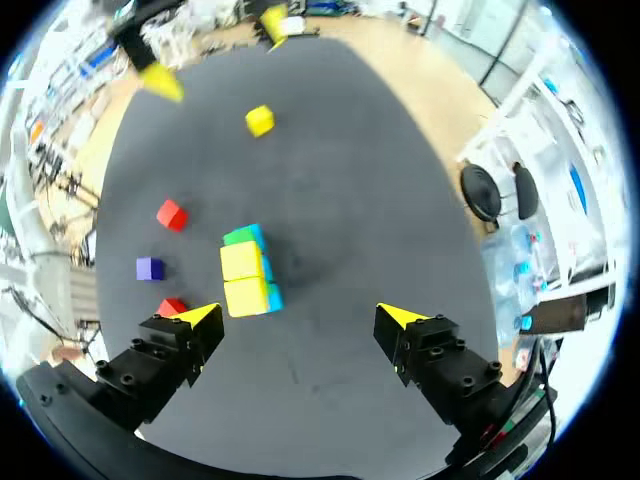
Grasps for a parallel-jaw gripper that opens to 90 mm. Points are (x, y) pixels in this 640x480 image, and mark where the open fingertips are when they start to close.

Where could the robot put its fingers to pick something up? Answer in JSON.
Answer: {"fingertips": [[151, 251], [157, 292]]}

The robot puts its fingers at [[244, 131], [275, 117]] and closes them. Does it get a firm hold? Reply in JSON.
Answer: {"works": true}

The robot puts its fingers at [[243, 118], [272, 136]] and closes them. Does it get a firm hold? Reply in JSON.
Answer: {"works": true}

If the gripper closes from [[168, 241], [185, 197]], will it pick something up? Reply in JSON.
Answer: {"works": true}

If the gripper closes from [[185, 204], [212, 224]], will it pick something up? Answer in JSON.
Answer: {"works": false, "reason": "finger_hits_object"}

